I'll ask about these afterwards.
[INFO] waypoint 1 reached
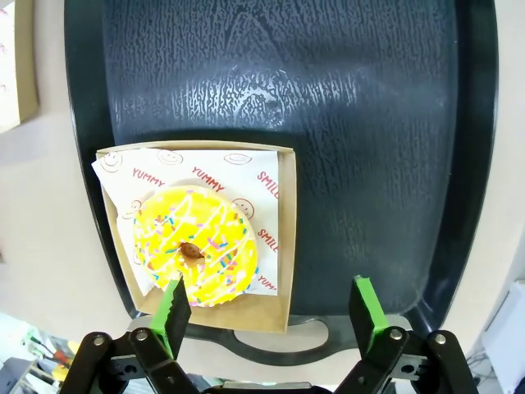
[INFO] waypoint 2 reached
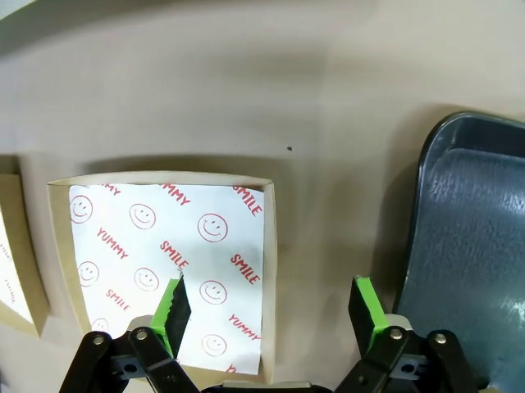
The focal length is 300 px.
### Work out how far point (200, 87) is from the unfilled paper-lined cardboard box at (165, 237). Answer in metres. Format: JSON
{"estimate_m": 0.090}

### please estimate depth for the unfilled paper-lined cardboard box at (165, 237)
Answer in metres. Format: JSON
{"estimate_m": 0.174}

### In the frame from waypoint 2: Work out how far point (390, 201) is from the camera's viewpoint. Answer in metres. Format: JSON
{"estimate_m": 0.158}

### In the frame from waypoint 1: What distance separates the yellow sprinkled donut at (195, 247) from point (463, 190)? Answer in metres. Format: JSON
{"estimate_m": 0.192}

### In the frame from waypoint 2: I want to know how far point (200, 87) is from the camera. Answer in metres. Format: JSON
{"estimate_m": 0.152}

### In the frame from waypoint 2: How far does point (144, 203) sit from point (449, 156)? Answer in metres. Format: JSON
{"estimate_m": 0.180}

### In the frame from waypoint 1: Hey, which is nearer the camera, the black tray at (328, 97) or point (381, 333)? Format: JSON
{"estimate": "point (381, 333)"}

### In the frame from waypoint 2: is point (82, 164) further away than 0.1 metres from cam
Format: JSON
{"estimate": true}

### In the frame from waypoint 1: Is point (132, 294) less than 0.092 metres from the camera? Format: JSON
{"estimate": false}

